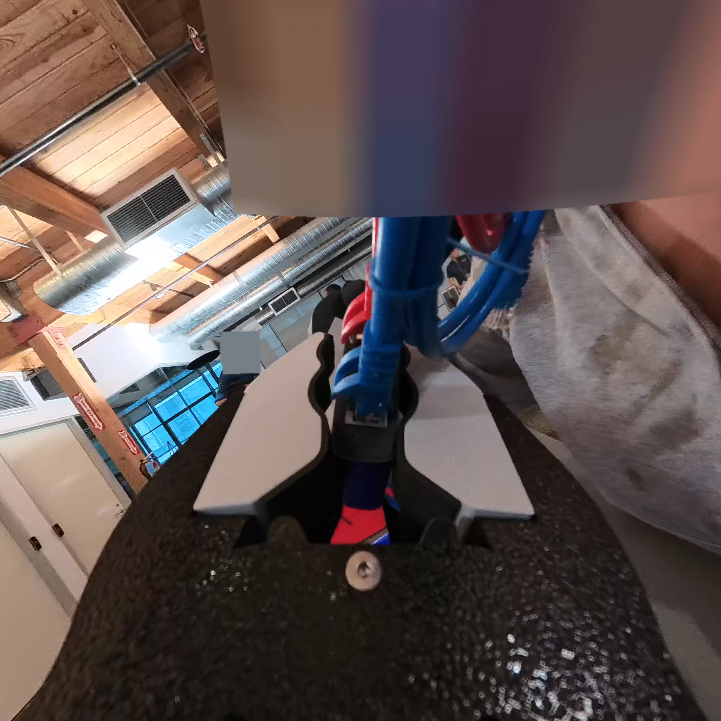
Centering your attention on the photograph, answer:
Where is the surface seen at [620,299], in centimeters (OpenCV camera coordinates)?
(16.8, -3.9, 19.6)

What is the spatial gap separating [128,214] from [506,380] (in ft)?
9.649

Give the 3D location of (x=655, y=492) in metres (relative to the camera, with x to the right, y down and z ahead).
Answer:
(0.196, 0.087, 0.201)

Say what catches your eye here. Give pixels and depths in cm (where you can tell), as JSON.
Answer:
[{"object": "red cable", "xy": [353, 316]}, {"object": "dark coupler block", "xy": [364, 437], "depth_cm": 9.7}]

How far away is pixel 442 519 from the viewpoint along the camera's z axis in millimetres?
60

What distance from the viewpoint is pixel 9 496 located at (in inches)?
124.29

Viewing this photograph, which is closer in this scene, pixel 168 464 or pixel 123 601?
pixel 123 601

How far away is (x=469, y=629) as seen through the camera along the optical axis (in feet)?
0.142

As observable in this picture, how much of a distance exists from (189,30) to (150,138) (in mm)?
1329

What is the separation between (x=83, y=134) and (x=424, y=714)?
3482 mm

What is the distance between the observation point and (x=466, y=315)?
3.61 inches

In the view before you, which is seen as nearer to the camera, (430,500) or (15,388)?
(430,500)

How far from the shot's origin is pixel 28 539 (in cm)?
308.3

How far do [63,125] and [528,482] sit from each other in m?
2.652

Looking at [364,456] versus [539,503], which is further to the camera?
[364,456]

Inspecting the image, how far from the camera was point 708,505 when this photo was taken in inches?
6.73

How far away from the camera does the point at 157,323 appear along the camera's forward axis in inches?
186.99

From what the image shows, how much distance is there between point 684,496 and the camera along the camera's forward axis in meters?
0.182
